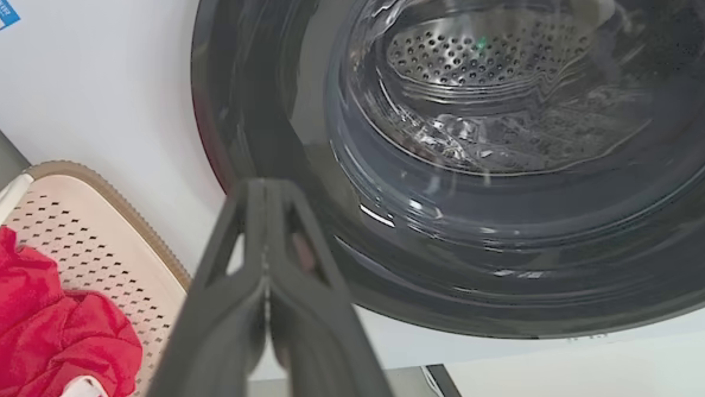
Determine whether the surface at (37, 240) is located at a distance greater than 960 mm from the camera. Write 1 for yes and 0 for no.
0

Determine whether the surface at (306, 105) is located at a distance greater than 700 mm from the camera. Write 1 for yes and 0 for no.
0

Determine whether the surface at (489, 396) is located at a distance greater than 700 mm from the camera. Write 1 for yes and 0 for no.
1

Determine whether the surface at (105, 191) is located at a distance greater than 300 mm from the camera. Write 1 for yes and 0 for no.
1

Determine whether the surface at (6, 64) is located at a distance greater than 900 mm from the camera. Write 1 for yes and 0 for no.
0

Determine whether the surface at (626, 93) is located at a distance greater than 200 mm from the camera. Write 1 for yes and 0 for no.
1

